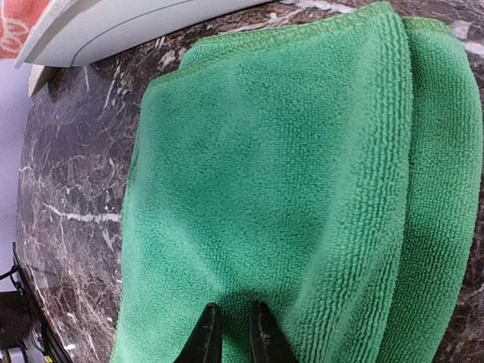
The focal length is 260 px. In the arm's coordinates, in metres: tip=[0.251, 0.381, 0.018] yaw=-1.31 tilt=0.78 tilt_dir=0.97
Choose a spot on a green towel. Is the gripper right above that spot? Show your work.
Green towel: at (305, 174)
Going straight down, the gripper lands at: (249, 305)
Error right in the image ≈ 0.029 m
Error up in the image ≈ 0.052 m
Image right, in the arm's axes = (cos(yaw), sin(yaw)) = (cos(-1.31), sin(-1.31)) = (0.258, -0.966)
Image up, in the arm's axes = (-sin(yaw), cos(yaw)) = (0.966, 0.258)
Move = error right × image right + error up × image up = 0.029 × (0.258, -0.966) + 0.052 × (0.966, 0.258) = (0.058, -0.015) m
Target = tip + move = (0.251, 0.381) + (0.058, -0.015) = (0.309, 0.366) m
Length of the move = √(0.058² + (-0.015)²) = 0.060 m
Lined up (within 0.02 m)? 0.060 ≥ 0.02, so no
